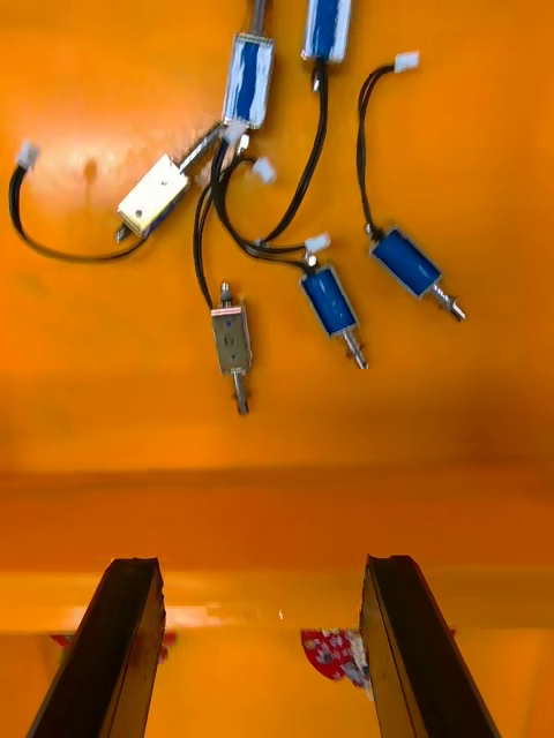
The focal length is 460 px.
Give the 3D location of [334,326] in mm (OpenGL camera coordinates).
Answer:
(29, 13, -192)

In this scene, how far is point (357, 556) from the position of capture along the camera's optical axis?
17.5 cm

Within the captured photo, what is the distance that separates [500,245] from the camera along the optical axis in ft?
0.625

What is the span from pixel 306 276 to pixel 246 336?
36 millimetres

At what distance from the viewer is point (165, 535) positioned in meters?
0.192

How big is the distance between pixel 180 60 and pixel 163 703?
0.358 metres

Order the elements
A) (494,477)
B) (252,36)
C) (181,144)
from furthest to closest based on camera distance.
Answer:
(494,477) > (181,144) > (252,36)

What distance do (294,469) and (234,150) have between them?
0.149m

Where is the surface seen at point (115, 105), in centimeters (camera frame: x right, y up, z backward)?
(-6.0, 10.0, -17.9)

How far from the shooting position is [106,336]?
0.211 metres

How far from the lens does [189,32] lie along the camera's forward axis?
170 mm

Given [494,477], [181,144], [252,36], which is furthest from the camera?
[494,477]

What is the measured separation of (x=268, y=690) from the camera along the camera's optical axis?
0.280 m

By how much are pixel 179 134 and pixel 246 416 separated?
0.419ft

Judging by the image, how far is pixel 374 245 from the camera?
0.182m

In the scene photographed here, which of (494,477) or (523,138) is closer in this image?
(523,138)

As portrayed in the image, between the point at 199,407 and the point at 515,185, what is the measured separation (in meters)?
0.168

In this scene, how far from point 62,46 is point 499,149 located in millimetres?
175

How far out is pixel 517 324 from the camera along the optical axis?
7.92 inches

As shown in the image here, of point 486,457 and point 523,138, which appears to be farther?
point 486,457

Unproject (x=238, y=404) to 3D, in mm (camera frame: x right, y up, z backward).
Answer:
(-13, -22, -212)

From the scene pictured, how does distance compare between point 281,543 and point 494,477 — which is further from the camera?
point 494,477

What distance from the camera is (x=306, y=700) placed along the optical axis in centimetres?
28.2
